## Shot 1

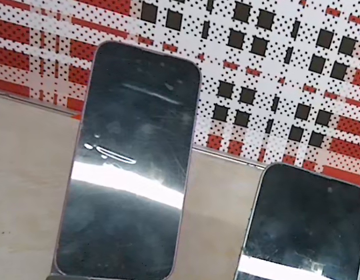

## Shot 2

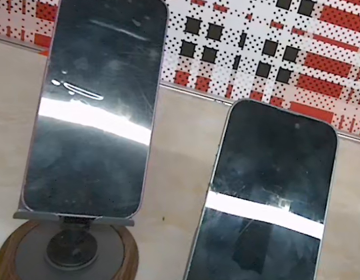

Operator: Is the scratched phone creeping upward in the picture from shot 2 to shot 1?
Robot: No
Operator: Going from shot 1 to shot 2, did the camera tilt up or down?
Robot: Down
